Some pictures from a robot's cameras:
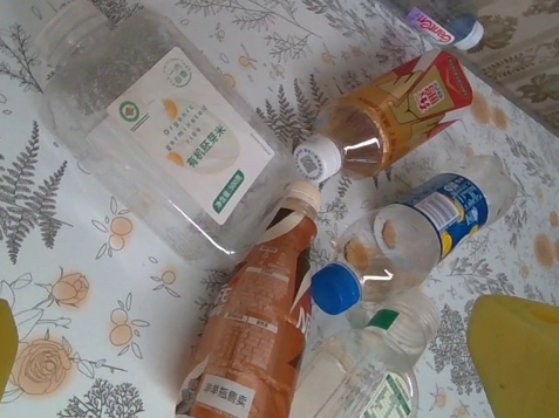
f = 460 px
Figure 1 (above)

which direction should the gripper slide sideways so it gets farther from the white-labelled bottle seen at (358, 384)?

left

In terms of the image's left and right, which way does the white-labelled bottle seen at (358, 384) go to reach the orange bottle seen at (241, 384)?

left

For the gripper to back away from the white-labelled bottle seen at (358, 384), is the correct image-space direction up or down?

up

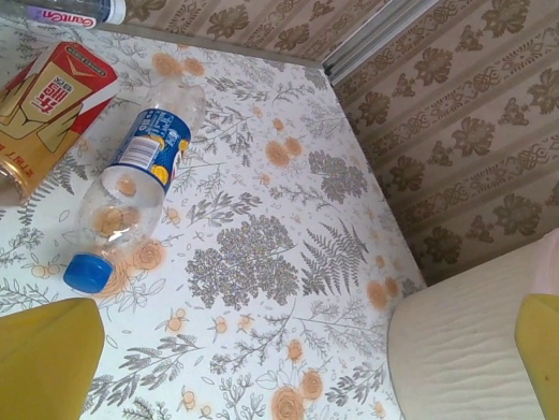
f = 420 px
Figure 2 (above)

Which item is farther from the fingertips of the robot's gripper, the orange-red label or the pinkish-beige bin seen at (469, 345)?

the pinkish-beige bin

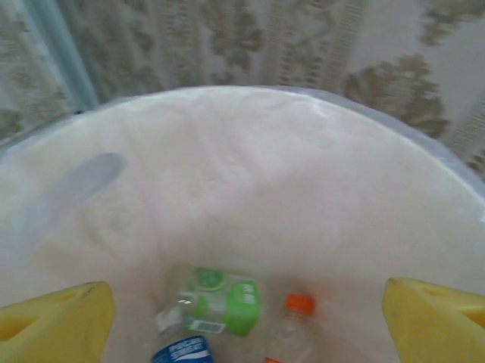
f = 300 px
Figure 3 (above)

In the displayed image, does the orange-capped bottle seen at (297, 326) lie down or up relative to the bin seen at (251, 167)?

down

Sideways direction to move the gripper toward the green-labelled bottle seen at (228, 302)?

left

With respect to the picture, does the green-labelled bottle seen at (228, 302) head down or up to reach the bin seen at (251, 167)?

up

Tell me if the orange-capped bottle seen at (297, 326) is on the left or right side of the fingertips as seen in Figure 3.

right

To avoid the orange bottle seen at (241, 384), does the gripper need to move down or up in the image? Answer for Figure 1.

up

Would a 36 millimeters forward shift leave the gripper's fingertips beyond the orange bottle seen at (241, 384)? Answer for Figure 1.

no

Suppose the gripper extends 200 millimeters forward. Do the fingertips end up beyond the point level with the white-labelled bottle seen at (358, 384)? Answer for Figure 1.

yes

